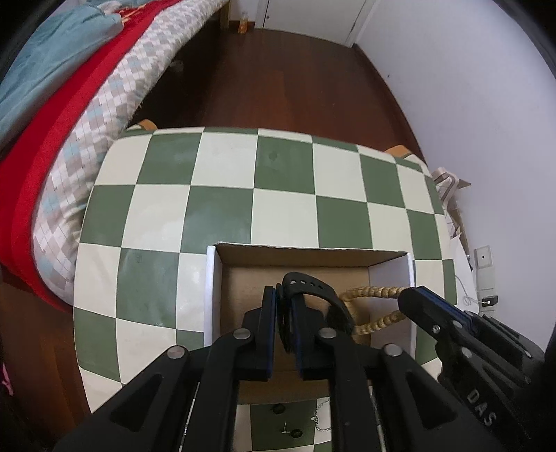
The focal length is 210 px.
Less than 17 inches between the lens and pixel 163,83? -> No
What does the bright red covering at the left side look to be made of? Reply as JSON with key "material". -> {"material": "fabric"}
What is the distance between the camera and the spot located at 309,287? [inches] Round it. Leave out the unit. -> 5
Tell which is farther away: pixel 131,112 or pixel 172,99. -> pixel 172,99
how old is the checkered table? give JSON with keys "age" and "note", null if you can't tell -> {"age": null, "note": "can't tell the table's age from a photo"}
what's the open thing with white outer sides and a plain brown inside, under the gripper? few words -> An open box
